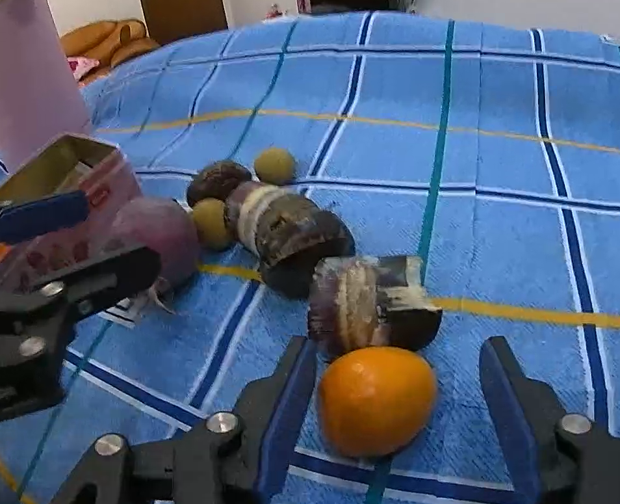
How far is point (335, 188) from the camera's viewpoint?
0.236m

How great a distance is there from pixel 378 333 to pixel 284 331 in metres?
0.053

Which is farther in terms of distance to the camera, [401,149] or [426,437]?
[401,149]

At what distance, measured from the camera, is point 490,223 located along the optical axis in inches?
7.36

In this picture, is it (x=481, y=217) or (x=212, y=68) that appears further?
(x=212, y=68)

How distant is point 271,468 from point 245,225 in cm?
12.9

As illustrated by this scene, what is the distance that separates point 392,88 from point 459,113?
6.0 cm

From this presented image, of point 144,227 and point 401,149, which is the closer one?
point 144,227

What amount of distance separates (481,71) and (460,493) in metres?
0.288

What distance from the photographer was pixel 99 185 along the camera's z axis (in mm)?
236

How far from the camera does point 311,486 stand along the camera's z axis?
0.394ft

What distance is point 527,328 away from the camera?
141mm

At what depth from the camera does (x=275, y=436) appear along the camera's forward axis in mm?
80

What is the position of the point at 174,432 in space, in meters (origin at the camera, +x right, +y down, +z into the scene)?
(-0.058, 0.071, 0.143)

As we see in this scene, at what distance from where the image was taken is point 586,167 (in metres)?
0.204

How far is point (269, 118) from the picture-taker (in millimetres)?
313

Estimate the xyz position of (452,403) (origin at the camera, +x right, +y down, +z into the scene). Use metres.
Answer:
(0.049, 0.055, 0.128)

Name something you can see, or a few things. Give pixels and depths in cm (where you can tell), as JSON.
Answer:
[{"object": "loose orange", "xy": [376, 398], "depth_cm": 11.1}, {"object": "tall pink cylinder", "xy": [27, 75]}]
